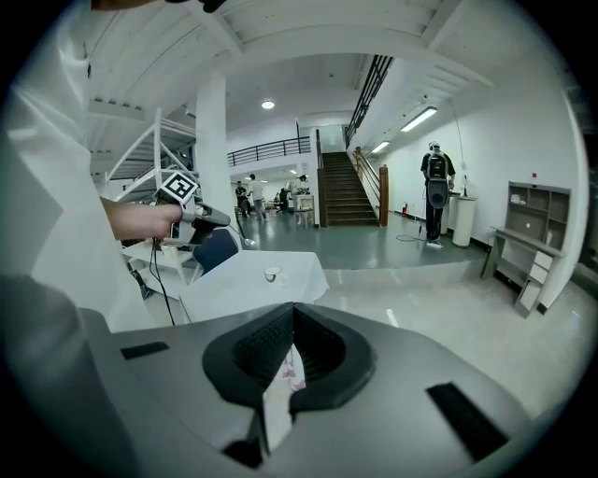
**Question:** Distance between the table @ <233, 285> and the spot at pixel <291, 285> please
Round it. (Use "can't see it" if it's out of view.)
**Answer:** 32 cm

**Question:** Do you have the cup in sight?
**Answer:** yes

